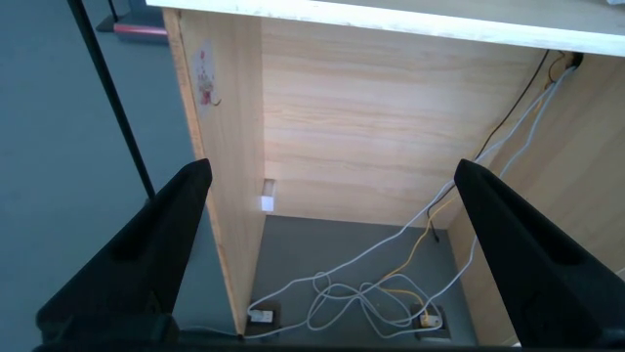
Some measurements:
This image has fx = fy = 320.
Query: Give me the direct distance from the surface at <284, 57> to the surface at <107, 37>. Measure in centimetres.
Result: 156.3
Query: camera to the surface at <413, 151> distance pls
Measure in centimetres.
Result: 99.2
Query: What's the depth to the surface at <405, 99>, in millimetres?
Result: 869
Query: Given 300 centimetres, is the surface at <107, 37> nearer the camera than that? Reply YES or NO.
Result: YES.
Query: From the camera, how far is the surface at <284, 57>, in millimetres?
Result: 794
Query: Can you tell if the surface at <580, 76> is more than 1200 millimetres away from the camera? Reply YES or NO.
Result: NO.
